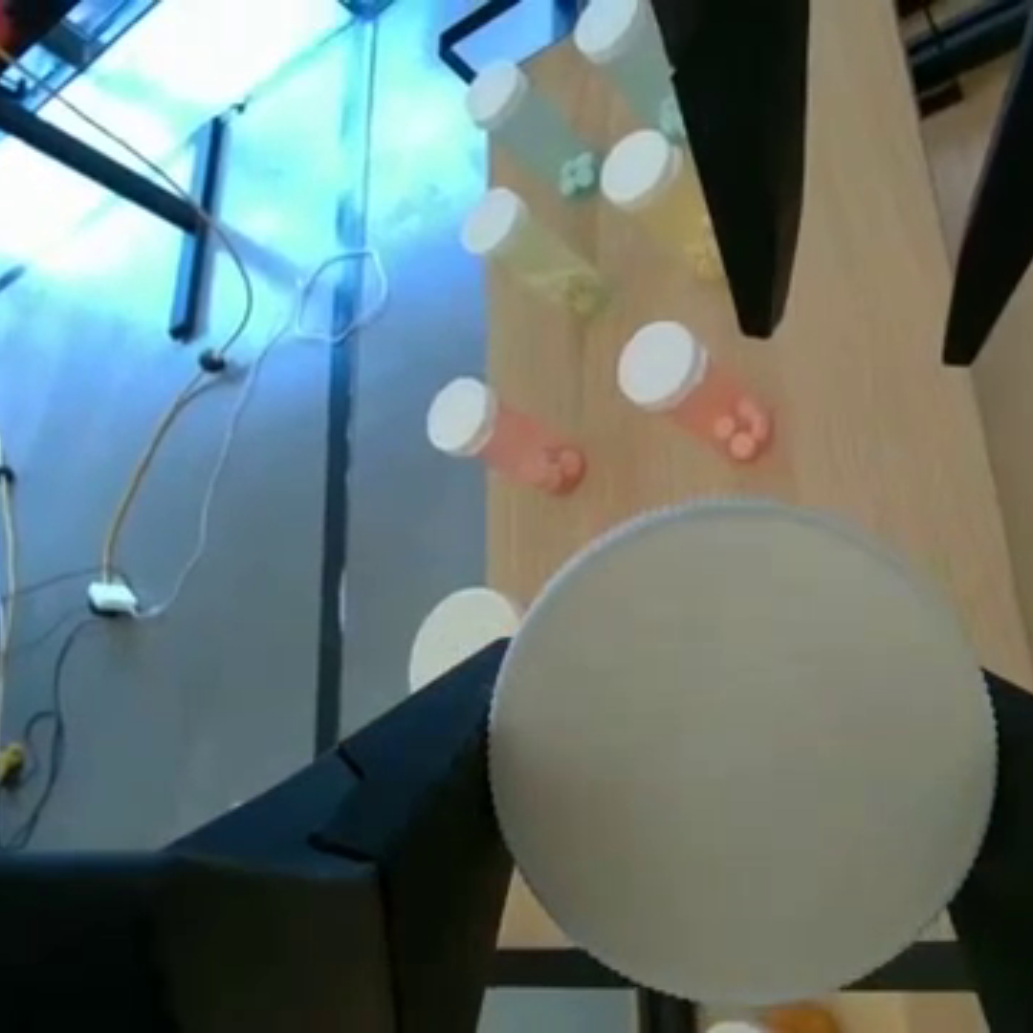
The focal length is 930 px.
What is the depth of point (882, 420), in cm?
30.2
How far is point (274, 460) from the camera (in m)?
2.107
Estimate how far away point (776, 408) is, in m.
0.325
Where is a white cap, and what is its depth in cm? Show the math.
Pixel: (466, 406)
Endpoints: (463, 380), (463, 454)
Span in the image = 454 - 380 = 74 px
True span ~ 2.6 cm
Depth = focal length * true span / span in the image = 930 * 2.6 / 74 = 32.7 cm
